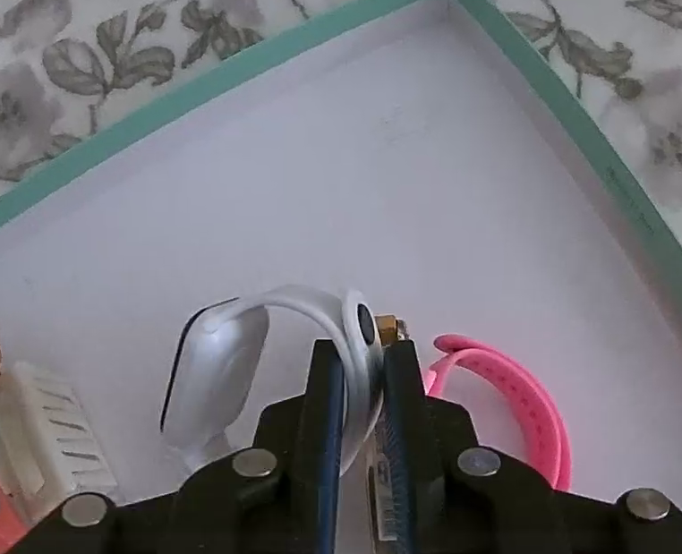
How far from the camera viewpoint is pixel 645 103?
0.19 meters

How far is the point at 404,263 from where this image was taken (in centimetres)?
18.9

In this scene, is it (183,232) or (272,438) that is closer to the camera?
(272,438)

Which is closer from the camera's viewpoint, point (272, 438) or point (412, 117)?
point (272, 438)

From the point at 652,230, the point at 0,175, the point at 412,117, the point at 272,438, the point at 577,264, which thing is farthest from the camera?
the point at 0,175

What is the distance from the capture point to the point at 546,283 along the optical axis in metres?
0.18

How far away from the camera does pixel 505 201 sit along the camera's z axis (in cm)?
18.9

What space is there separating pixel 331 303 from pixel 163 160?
128 millimetres

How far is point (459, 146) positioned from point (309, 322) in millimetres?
85

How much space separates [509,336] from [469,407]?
0.03 meters

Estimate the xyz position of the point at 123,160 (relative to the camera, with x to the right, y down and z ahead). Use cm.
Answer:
(-8.9, -4.6, 20.9)

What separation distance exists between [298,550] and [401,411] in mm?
33

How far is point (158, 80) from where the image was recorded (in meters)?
0.23

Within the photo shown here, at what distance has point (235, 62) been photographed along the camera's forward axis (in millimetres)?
194

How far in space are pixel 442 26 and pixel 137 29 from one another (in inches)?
5.84

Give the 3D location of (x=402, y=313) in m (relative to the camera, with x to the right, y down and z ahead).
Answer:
(0.020, 0.012, 0.184)

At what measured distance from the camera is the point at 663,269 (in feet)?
0.53

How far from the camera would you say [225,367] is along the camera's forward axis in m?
0.12

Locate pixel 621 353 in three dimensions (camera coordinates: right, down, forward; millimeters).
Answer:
(94, 28, 167)

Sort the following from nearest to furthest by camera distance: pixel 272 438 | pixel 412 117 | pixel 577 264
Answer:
pixel 272 438, pixel 577 264, pixel 412 117

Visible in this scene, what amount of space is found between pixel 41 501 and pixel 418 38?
0.746 feet

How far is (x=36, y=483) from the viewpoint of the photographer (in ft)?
0.52

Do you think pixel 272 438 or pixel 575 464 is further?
pixel 575 464
